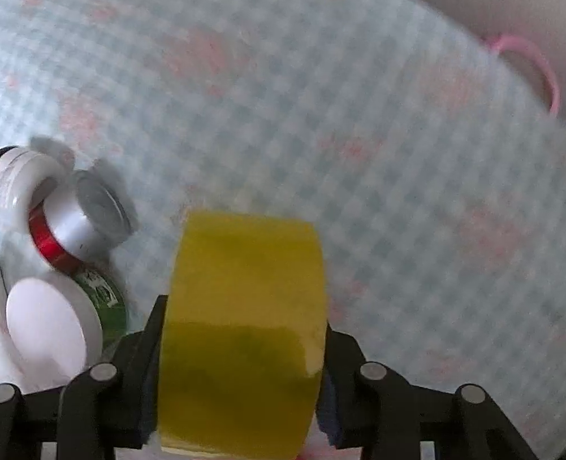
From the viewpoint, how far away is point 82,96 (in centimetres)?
18.9

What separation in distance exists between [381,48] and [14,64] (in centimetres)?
26.9

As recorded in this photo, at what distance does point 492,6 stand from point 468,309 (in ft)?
0.849

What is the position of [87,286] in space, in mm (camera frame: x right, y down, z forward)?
(-113, 34, 178)

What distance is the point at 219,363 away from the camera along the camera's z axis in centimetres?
8.1

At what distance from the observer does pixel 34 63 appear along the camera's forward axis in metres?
0.189

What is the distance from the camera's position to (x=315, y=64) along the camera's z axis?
0.177 m

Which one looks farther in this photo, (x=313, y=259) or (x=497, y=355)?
(x=497, y=355)

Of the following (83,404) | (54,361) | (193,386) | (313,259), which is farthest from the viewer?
(54,361)

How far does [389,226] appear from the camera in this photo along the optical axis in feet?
0.592

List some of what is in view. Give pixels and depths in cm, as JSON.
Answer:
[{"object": "yellow tape roll", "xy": [243, 354], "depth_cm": 8.3}]

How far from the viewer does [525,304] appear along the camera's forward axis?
174mm

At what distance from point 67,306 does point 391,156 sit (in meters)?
0.190

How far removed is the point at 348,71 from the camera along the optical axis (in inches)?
6.94

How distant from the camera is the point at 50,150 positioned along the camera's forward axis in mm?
193

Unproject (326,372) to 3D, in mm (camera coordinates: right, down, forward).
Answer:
(12, 36, 83)

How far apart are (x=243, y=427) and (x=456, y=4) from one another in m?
0.326

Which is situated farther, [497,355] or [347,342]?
[497,355]
